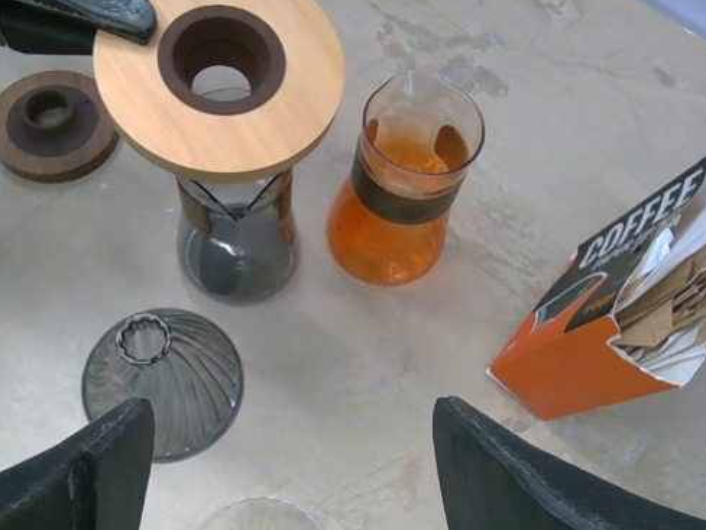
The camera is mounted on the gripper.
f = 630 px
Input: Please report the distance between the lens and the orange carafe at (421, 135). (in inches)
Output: 16.1 inches.
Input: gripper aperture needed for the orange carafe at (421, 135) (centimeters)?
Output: Something like 6.4 centimeters.
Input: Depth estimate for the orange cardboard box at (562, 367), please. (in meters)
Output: That's 0.374 meters.
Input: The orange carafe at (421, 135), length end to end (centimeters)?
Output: It measures roughly 14.2 centimeters.
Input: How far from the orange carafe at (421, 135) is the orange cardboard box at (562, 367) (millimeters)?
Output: 172 millimeters or so.
